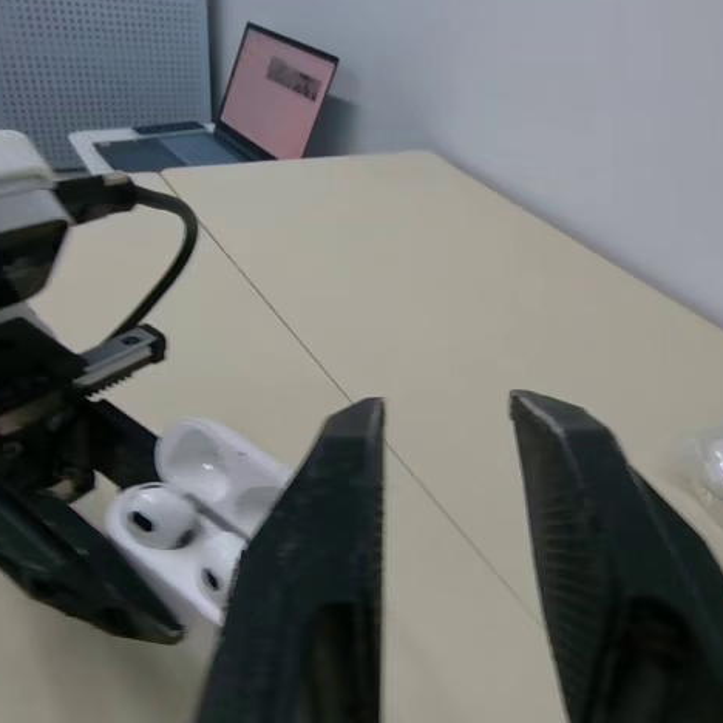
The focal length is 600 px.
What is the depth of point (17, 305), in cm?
18.7
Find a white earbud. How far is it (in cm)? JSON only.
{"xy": [159, 518], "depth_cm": 14.4}
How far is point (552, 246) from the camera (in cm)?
67.2
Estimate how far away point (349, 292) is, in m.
0.53
